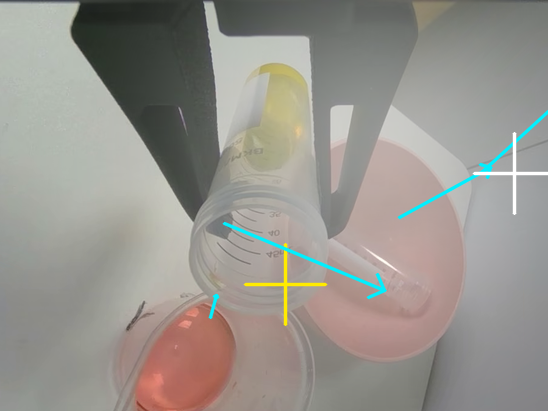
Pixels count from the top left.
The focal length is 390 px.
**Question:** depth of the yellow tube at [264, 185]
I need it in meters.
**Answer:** 0.099

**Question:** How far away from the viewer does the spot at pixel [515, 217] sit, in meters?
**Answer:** 0.345

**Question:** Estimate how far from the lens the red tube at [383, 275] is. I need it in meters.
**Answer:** 0.281

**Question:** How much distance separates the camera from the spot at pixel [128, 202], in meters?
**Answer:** 0.272

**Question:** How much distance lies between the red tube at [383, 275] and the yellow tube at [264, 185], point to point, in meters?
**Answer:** 0.207

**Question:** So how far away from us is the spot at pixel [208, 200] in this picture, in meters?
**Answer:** 0.105

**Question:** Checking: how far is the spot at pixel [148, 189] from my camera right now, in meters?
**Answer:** 0.279

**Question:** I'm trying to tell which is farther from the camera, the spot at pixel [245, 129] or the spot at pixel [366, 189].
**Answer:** spot at pixel [366, 189]

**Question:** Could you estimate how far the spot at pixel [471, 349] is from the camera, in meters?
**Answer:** 0.315

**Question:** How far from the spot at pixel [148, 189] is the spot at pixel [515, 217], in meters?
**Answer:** 0.317

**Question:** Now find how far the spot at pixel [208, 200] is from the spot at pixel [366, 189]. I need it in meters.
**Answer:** 0.231

